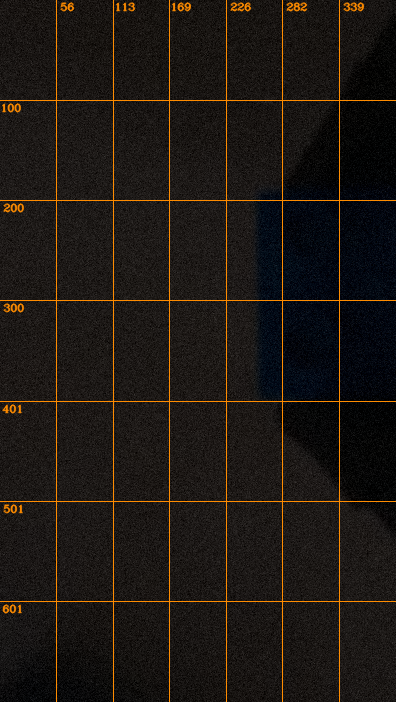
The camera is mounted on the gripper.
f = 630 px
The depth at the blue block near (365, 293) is nine centimetres.
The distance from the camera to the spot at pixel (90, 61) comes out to eighteen centimetres.
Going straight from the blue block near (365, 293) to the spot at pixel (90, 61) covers thirteen centimetres.
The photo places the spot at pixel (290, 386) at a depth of nine centimetres.
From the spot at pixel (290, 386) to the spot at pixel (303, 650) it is twelve centimetres.
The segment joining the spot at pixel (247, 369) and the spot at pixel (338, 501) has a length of four centimetres.
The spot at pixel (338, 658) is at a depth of eighteen centimetres.
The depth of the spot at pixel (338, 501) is seventeen centimetres.
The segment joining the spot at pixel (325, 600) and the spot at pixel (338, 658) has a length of two centimetres.
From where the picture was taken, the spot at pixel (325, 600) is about seventeen centimetres away.
